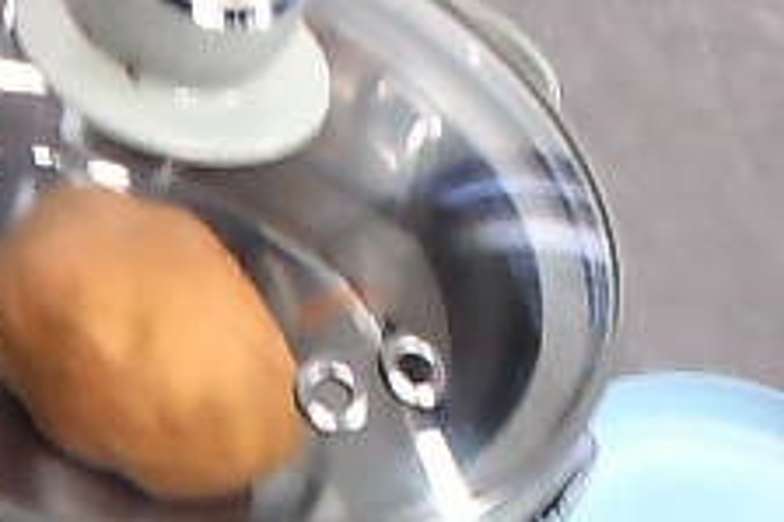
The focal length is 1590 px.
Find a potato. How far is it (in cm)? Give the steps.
Location: (138, 341)
Endpoints: (40, 199), (235, 491)
Span in pixels = √((235 - 40)² + (491 - 199)²) = 351 px
Real span ≈ 9.3 cm
Depth = focal length · real span / span in pixels = 1590 · 9.3 / 351 = 42.1 cm
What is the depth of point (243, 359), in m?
0.397
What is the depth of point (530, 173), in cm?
44.3
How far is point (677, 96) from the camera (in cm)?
73.6
